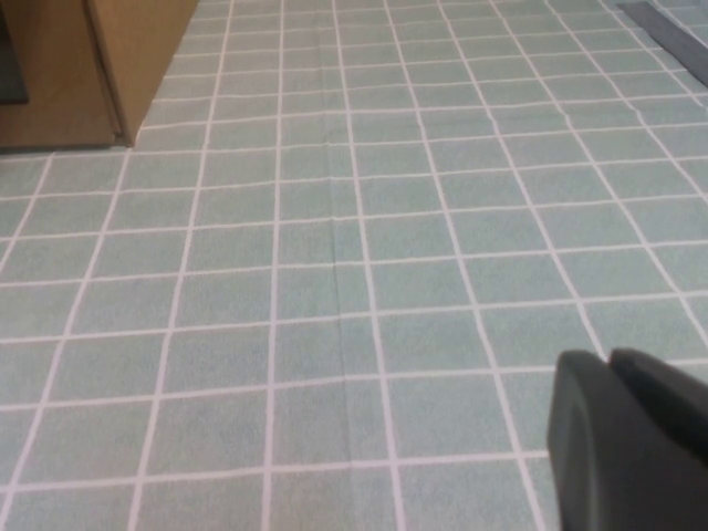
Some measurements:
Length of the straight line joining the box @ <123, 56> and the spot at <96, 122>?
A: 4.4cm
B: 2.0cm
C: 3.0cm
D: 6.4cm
A
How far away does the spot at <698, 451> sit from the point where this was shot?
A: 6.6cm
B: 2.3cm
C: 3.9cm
A
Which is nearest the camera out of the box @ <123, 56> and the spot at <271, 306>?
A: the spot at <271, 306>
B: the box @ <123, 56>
A
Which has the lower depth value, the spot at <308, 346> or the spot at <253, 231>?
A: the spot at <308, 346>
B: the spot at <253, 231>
A
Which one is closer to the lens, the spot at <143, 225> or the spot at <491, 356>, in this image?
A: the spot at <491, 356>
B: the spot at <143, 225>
A
